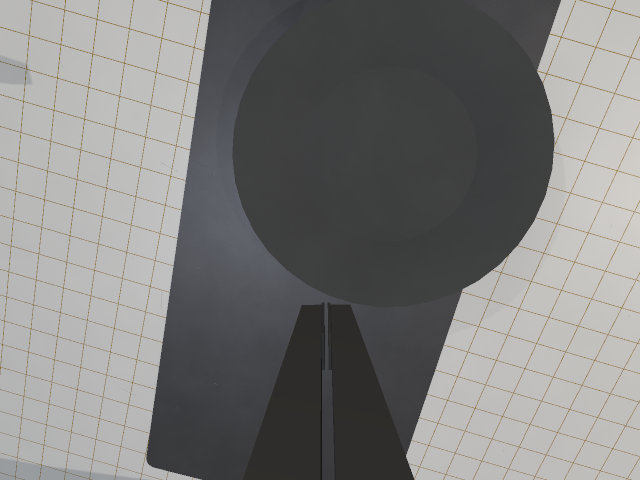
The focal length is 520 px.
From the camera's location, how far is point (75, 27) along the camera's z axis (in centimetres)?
33.8

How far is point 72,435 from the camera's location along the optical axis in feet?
1.439

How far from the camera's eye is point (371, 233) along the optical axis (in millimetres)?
357

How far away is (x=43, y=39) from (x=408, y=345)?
326 mm

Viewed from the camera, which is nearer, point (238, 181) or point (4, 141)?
point (238, 181)

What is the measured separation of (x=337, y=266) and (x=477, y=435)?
0.178m

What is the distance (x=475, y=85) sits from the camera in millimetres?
317

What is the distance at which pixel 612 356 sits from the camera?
1.222 ft

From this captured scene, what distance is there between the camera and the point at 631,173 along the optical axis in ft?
1.094

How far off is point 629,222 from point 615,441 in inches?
6.77

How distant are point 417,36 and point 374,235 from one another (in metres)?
0.129

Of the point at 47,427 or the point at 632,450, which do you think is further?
the point at 47,427

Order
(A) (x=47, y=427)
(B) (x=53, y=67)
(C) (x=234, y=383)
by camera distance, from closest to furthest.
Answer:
(B) (x=53, y=67) → (C) (x=234, y=383) → (A) (x=47, y=427)

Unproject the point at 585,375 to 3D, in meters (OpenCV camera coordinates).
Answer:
(0.193, 0.099, 0.379)

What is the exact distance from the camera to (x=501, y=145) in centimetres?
32.6

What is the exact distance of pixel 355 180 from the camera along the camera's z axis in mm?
347

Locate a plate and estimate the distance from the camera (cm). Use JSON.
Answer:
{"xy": [393, 149], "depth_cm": 33.8}

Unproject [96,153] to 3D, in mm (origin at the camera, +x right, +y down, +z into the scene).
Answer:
(-155, -60, 362)
